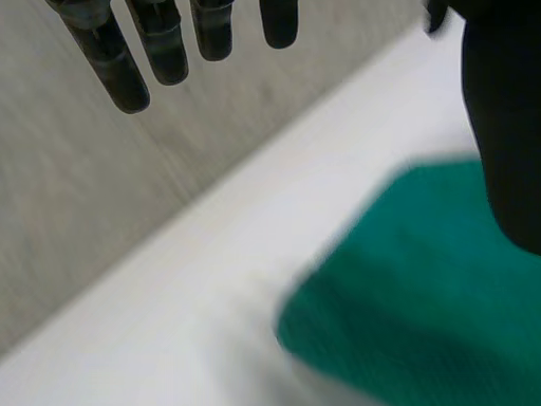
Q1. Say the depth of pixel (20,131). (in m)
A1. I'd estimate 0.546 m.

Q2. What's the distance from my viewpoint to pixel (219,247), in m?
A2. Roughly 0.480 m from the viewpoint.

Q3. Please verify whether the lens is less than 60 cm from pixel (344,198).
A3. yep

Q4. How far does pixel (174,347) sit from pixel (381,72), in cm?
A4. roughly 56.0 cm

